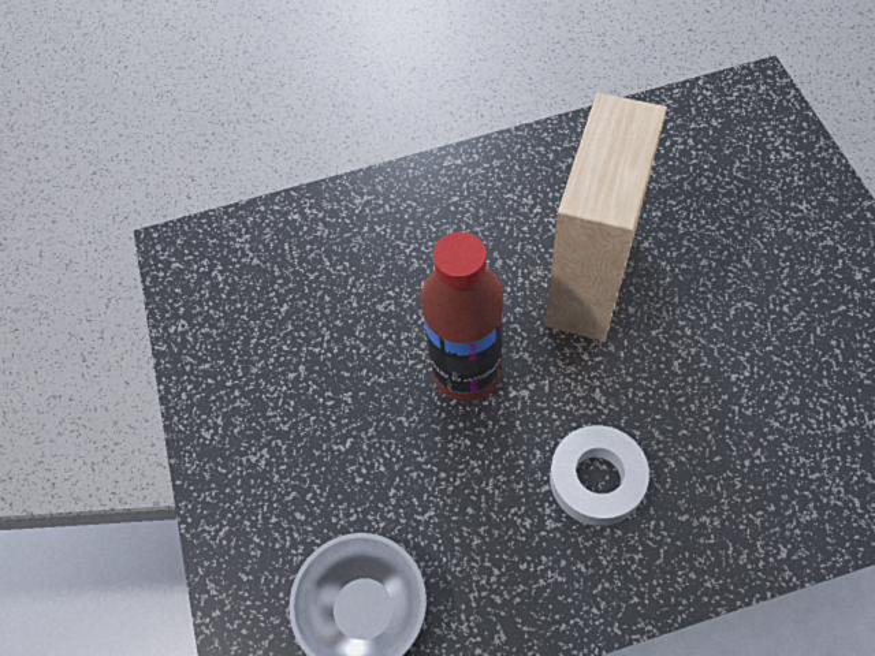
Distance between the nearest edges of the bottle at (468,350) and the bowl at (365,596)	11.4 cm
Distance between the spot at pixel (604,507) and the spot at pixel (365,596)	16.4 cm
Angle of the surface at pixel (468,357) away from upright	0 deg
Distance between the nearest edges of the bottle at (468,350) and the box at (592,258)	4.2 cm
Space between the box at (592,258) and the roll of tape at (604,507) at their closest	7.4 cm
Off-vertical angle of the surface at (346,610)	90 deg
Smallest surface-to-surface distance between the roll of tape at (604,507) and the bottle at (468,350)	6.4 cm
